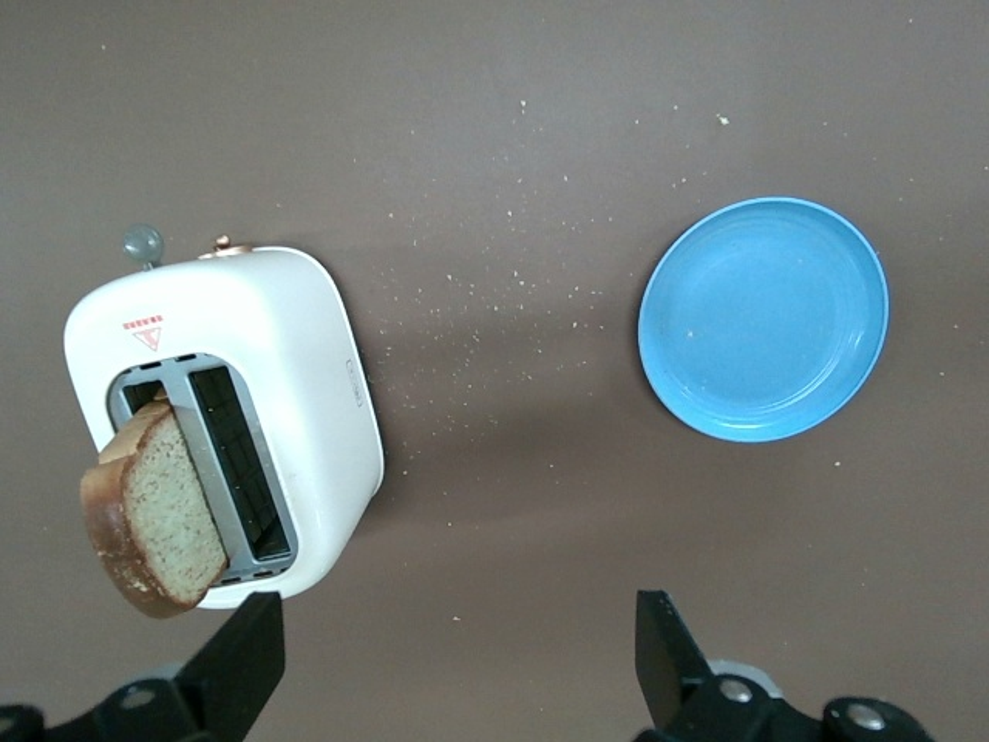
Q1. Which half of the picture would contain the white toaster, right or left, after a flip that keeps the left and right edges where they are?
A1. left

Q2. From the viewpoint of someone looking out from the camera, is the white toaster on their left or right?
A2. left

